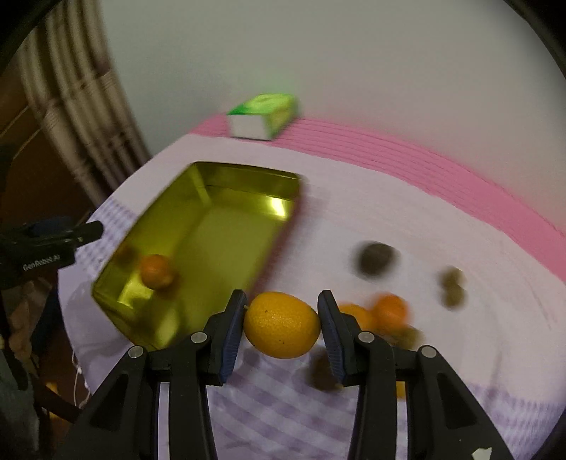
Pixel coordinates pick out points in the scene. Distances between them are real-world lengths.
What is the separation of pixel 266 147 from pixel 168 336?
0.349m

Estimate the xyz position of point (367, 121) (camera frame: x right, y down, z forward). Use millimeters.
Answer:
(179, -247, 379)

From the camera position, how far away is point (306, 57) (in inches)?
12.91

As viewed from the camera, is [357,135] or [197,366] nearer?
[197,366]

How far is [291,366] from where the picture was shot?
17.0 centimetres

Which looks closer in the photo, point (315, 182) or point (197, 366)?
point (197, 366)

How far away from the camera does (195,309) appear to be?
0.210m

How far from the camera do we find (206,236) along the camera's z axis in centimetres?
26.6

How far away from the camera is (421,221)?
0.817ft

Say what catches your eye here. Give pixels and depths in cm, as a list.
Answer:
- glossy gold metal rectangular tray (198, 226): 27.6 cm
- yellow-orange citrus fruit (282, 324): 9.5 cm

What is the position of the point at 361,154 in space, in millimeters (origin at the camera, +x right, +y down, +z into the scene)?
(141, -150, 346)

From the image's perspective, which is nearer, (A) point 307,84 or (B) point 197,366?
(B) point 197,366

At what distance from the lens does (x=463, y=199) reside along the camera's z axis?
266 millimetres

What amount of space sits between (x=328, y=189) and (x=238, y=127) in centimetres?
24.3

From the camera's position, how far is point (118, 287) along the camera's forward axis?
0.715 ft

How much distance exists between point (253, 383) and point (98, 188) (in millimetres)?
1175

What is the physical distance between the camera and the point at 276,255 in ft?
0.742

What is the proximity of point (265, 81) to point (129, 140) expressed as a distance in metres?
0.869
